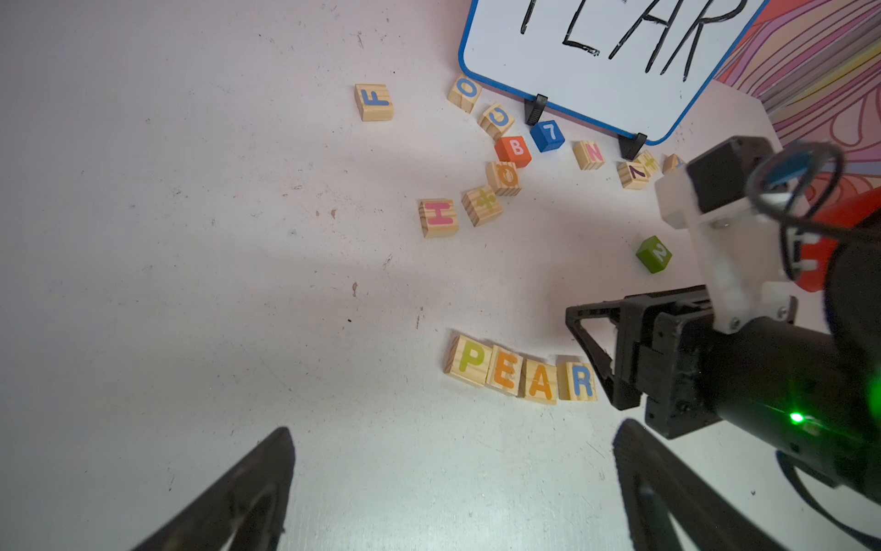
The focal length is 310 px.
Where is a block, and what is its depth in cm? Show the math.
Pixel: (371, 94)
Edge pixels: (357, 103), (390, 101)
Apparent span = sqrt((390 - 357)^2 + (103 - 101)^2) = 33 px
Real span: about 3.1 cm
Distance from the camera = focal length * real span / apparent span = 310 * 3.1 / 33 = 29.1 cm
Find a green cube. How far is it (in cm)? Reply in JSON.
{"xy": [653, 253], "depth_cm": 34.9}
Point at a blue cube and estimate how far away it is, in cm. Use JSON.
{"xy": [546, 132], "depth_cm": 35.5}
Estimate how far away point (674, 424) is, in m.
0.173
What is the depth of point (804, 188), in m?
0.151
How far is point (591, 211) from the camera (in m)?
0.359
